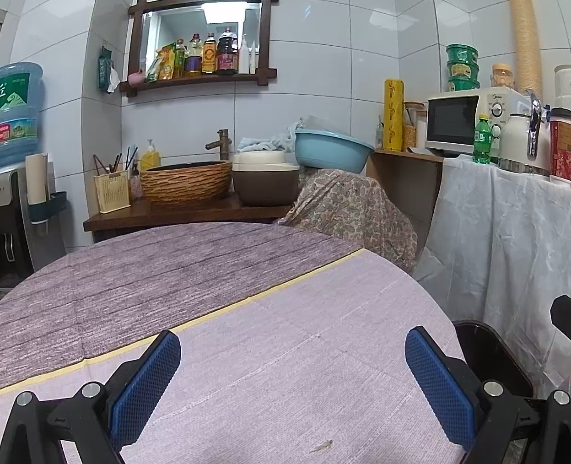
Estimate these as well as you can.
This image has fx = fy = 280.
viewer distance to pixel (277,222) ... 95.3 centimetres
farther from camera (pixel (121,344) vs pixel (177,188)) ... Pixel (177,188)
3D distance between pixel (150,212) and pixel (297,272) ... 69.1 centimetres
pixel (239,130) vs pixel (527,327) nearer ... Pixel (527,327)
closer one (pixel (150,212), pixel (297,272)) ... Pixel (297,272)
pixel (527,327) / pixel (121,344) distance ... 75.1 centimetres
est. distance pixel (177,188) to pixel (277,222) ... 36.8 centimetres
